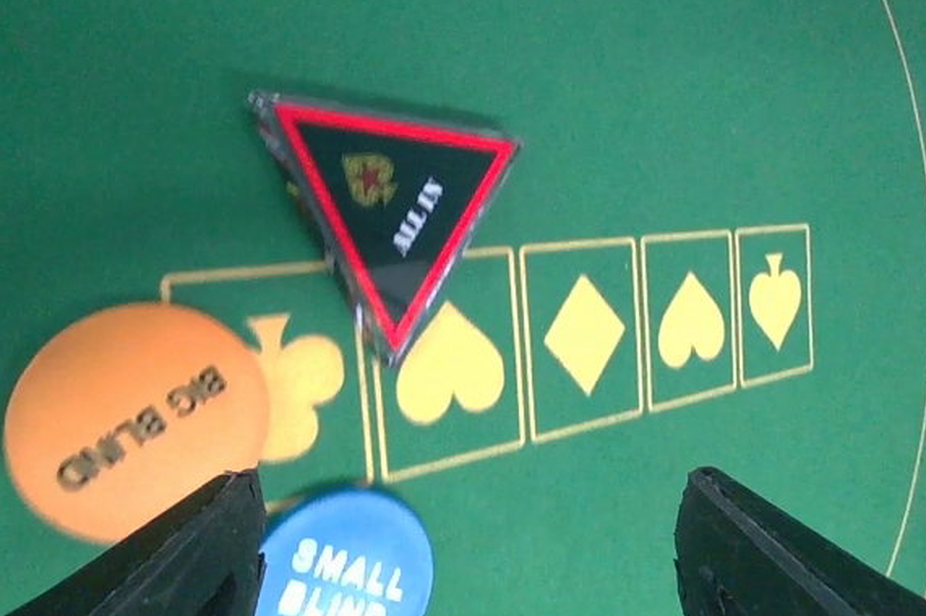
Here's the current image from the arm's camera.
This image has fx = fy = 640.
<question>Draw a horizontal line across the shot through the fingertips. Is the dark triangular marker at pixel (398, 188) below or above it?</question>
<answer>In the shot, the dark triangular marker at pixel (398, 188) is above the fingertips.</answer>
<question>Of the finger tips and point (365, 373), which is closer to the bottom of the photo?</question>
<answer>The finger tips are nearer the bottom of the photo than point (365, 373).</answer>
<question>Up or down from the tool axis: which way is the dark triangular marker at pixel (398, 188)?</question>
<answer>For pointing at the dark triangular marker at pixel (398, 188), the required vertical shift in the gripper frame is up.</answer>
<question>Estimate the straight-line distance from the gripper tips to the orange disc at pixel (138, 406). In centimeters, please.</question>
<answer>About 7.5 cm straight-line.</answer>
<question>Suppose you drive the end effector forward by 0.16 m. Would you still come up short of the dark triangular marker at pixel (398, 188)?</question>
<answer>No</answer>
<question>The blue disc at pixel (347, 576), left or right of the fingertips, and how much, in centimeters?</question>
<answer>Roughly 2.8 cm left for the blue disc at pixel (347, 576).</answer>
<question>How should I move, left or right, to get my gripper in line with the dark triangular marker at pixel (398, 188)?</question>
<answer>Should be left.</answer>
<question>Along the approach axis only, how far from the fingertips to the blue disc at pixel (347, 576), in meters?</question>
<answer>0.035 m more.</answer>
